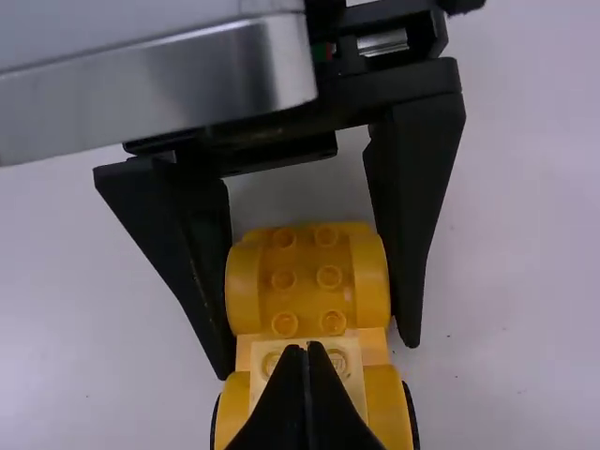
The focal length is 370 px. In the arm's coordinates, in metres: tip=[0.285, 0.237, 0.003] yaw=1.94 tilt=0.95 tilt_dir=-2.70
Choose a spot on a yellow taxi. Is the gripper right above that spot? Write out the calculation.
Yellow taxi: at (308, 282)
Where the gripper would land: (315, 382)
Gap right in the picture ≈ 0.002 m
Gap up in the picture ≈ 0.024 m
Picture right, in the arm's axes = (cos(yaw), sin(yaw)) = (cos(1.94), sin(1.94)) = (-0.361, 0.933)
Picture up, in the arm's axes = (-sin(yaw), cos(yaw)) = (-0.933, -0.361)
Move = gap right × picture right + gap up × picture up = 0.002 × (-0.361, 0.933) + 0.024 × (-0.933, -0.361) = (-0.023, -0.007) m
Goal = tip + move = (0.285, 0.237) + (-0.023, -0.007) = (0.262, 0.230) m
Distance to move = √((-0.023)² + (-0.007)²) = 0.024 m
Lined up (within 0.02 m)? 0.024 ≥ 0.02, so no
